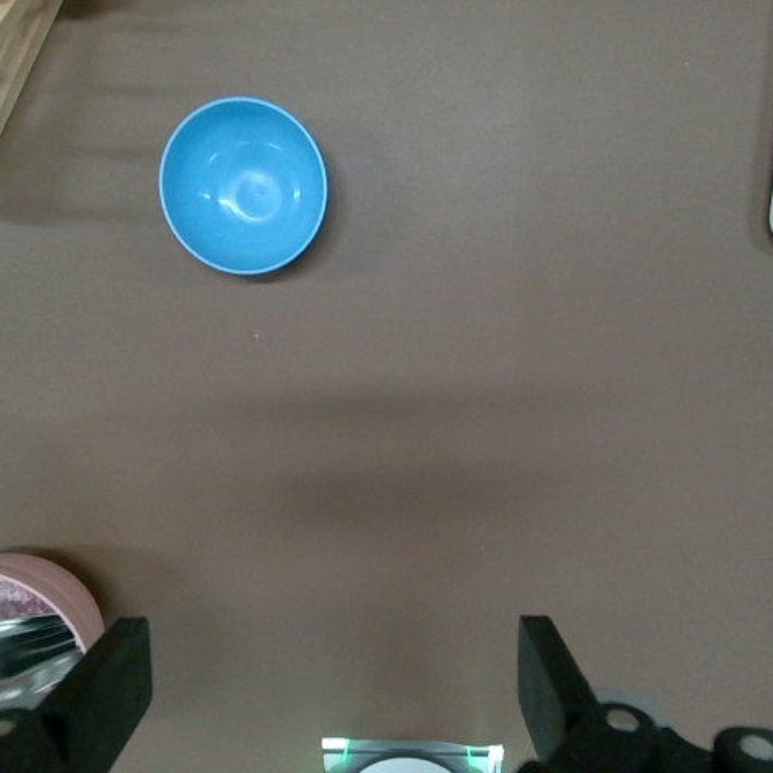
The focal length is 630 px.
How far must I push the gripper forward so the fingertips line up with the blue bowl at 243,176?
37.7 cm
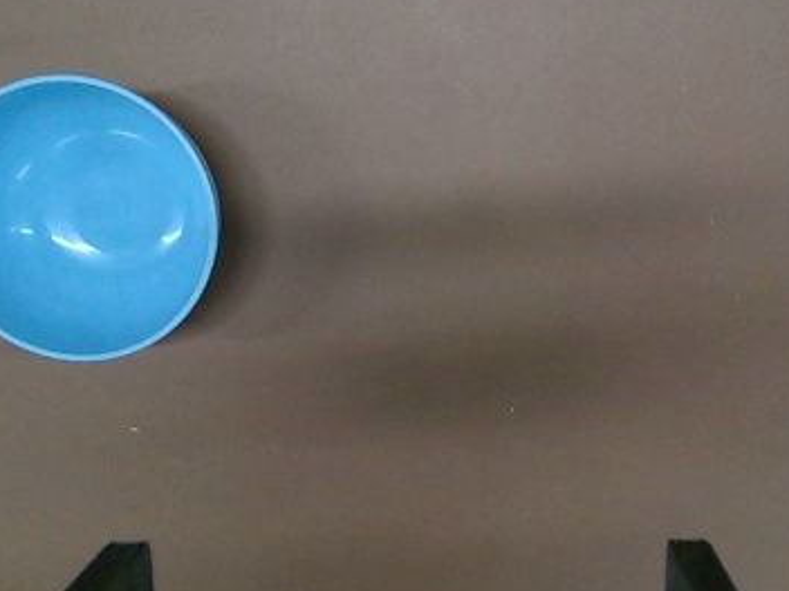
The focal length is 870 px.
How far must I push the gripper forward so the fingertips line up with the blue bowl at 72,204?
27.3 cm
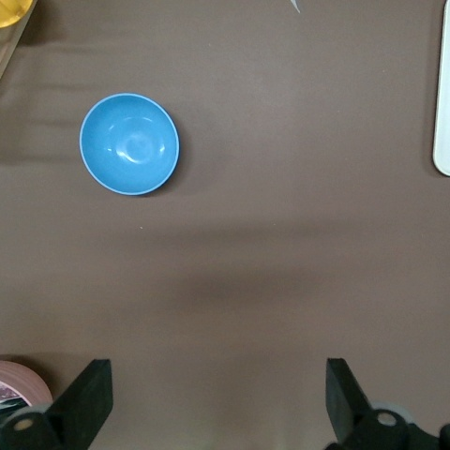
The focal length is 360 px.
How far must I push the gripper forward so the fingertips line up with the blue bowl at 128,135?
36.9 cm
